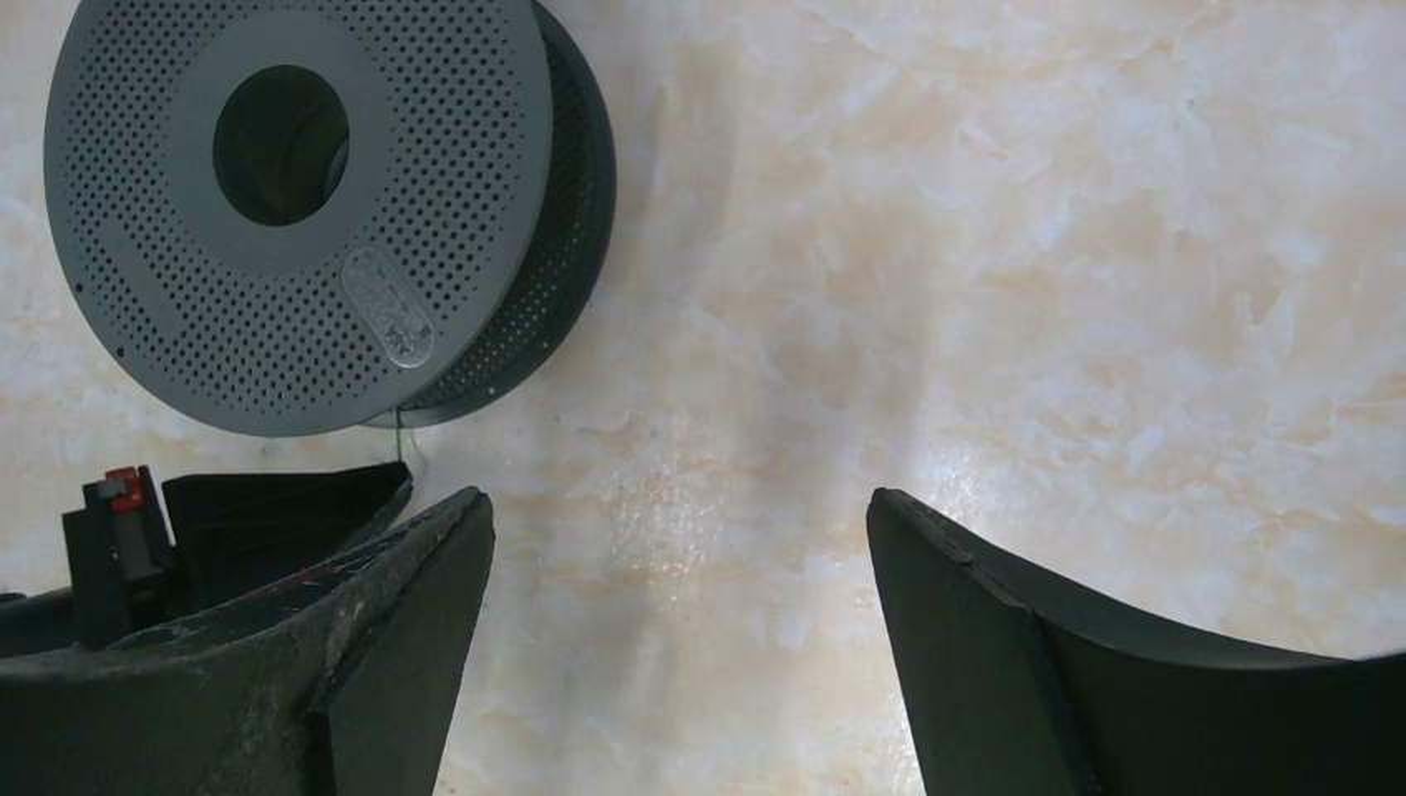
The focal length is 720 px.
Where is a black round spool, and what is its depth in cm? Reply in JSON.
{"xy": [300, 148], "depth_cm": 28.4}
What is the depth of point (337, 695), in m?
0.08
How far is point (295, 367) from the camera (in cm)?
24.0
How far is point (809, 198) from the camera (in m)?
0.27
